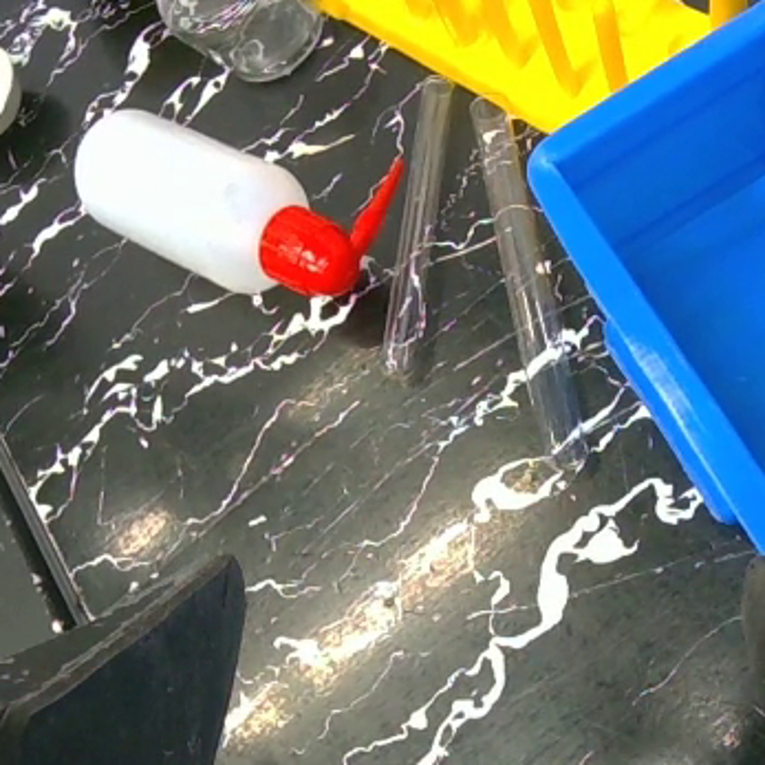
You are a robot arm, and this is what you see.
Which direction in the camera image, right or left, would you advise sending the gripper so it ends up nearer the red cap at 307,254? -> left
Pushing it away from the image centre, which direction does the translucent white squeeze bottle at 223,212 go: right or left? -> left
